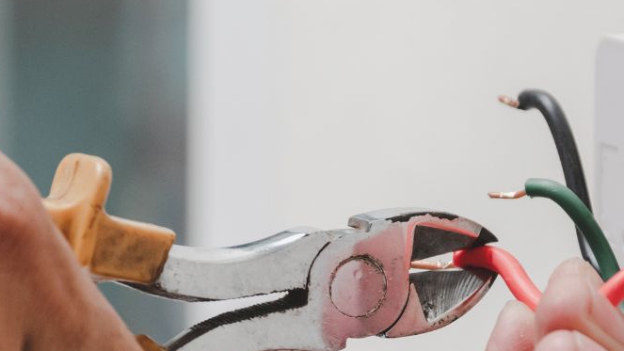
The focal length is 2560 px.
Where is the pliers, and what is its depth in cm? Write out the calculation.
Location: (277, 270)
Edges: (77, 259), (486, 292)
Apparent size = sqrt((486 - 77)**2 + (292 - 259)**2) = 410 px
True size ~ 7.3 cm
Distance = focal length * true size / apparent size = 2560 * 7.3 / 410 = 45.6 cm
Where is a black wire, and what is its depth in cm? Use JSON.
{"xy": [576, 165], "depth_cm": 49.9}
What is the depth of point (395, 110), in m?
0.653
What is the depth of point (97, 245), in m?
0.431
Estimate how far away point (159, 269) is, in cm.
44.0
